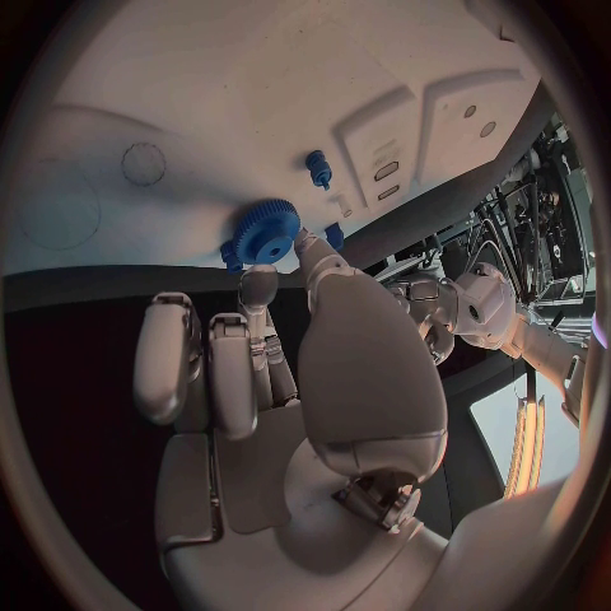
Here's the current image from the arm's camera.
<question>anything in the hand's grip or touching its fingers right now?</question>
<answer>Yes, a blue toothed gear is at the fingertips.</answer>
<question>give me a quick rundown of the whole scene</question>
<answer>A grey multi-fingered robot hand fills the lower middle of the view, reaching toward blue plastic parts at a pale work surface with recessed areas and drawn circles. Another robot hand and arm are visible on the right, with dark equipment and a bright strip of light behind.</answer>
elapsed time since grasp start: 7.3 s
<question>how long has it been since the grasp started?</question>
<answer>It has been 7.3 s since the grasp started.</answer>
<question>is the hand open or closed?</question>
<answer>It's partly closed, with the thumb and a finger brought together in a pinch while the other fingers are curled.</answer>
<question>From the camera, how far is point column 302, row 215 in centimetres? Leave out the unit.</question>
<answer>15.9</answer>
